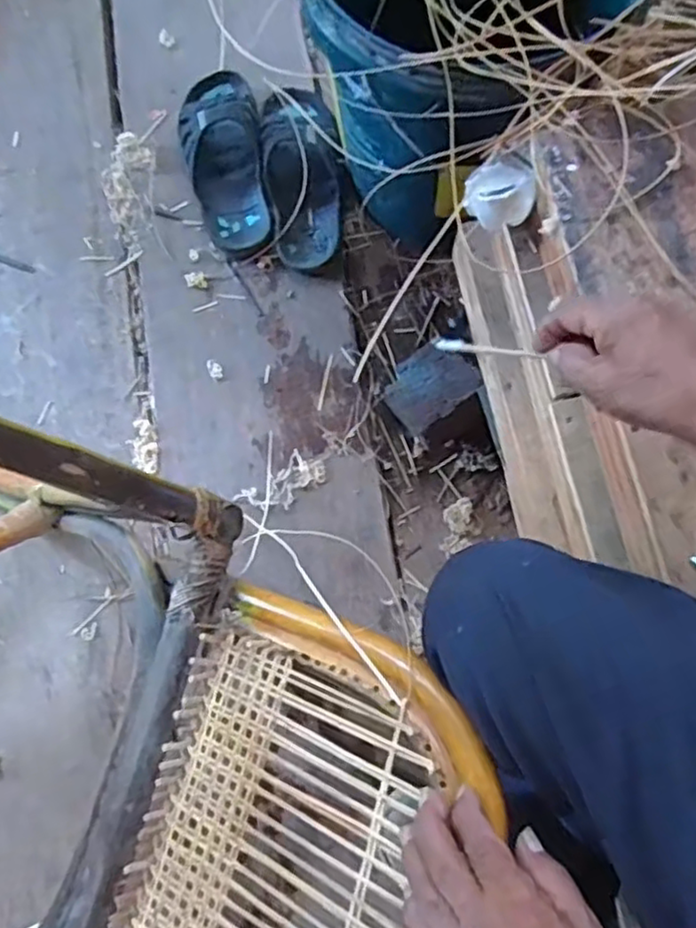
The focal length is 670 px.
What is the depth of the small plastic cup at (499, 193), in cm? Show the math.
Edge pixels: (500, 157), (499, 230)
Actual size ≈ 5.8 cm
Size in the image = √((500 - 499)² + (230 - 157)²) = 73 px
Depth = focal length · actual size / size in the image = 670 · 5.8 / 73 = 53.2 cm
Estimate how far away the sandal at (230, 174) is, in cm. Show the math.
Edge pixels: (213, 73), (236, 256)
Actual size ≈ 22.9 cm
Size in the image = √((236 - 213)² + (256 - 73)²) = 184 px
Depth = focal length · actual size / size in the image = 670 · 22.9 / 184 = 83.4 cm
